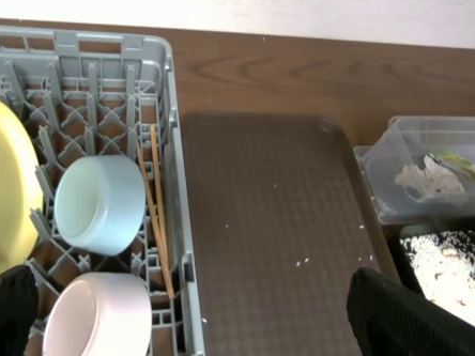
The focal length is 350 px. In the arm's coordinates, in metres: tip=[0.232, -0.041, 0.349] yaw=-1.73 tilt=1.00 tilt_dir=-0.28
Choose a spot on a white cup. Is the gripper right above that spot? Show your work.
White cup: pixel (98, 211)
Spot straight below the gripper: (135, 341)
Offset right in the image ≈ -0.046 m
Offset up in the image ≈ 0.119 m
Image right, in the arm's axes = (cos(yaw), sin(yaw)) = (cos(-1.73), sin(-1.73)) = (-0.159, -0.987)
Image up, in the arm's axes = (-sin(yaw), cos(yaw)) = (0.987, -0.159)
Move = offset right * image right + offset up * image up = -0.046 * (-0.159, -0.987) + 0.119 * (0.987, -0.159) = (0.125, 0.026) m
Goal = tip + move = (0.232, -0.041) + (0.125, 0.026) = (0.357, -0.015) m
Length of the move = sqrt(0.125^2 + 0.026^2) = 0.128 m
Lined up (within 0.02 m)? 0.128 >= 0.02, so no
